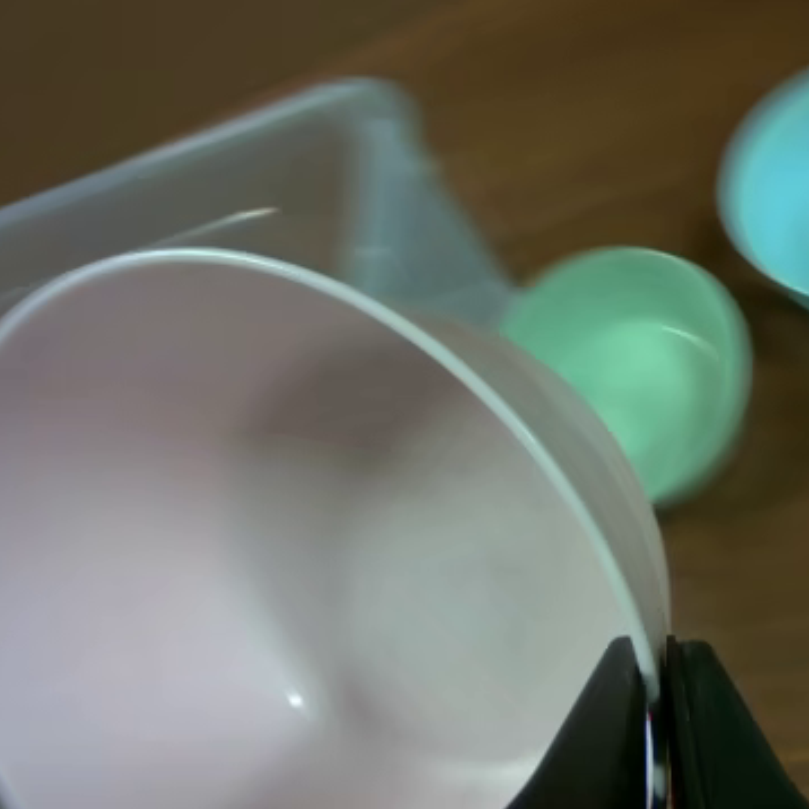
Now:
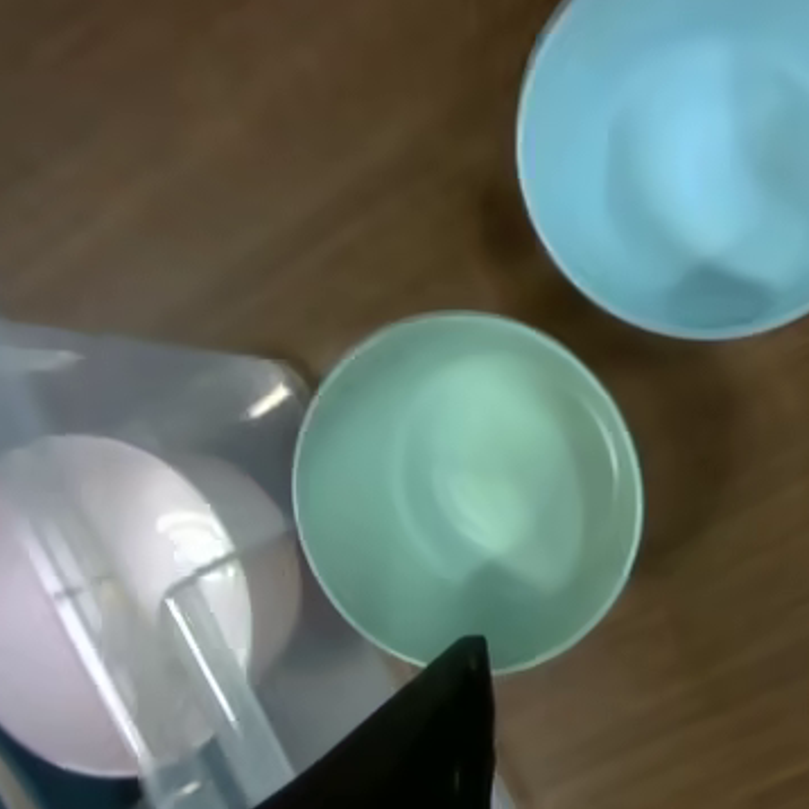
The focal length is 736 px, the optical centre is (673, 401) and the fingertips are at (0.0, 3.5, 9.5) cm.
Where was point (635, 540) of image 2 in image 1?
[709, 464]
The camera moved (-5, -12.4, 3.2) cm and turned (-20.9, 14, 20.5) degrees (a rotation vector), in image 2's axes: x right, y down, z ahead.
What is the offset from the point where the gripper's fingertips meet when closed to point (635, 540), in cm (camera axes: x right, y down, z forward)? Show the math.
In image 1: (709, 464)
Lens distortion: small
Corrected for the turn = (709, 464) rotated by (20.9, -14, -20.5) degrees = (498, 209)
Shift in y = 209 − 540 = -331 px
Pixels from centre = 209 − 401 = -192 px
Depth = (focal length × move down − pixels from centre × move ahead) / shift = (736 × (-12.4) − (-192) × 3.2) / (-331) = (-9126.4 − (-614.4)) / (-331) = -8512 / (-331) = 25.7 cm
Right of the camera = (x − centre x) × depth / focal length = (635 − 673) × 25.7 / 736 = -1.3 cm
Down from the camera = (y − centre y) × depth / focal length = (540 − 401) × 25.7 / 736 = 4.9 cm
From the fingertips = (right, down, depth) − fingertips = (-1.3, 4.9, 25.7) − (0.0, 3.5, 9.5) = (-1.3, 1.4, 16.2) cm
If I closed now, would that point be between the fingertips? no
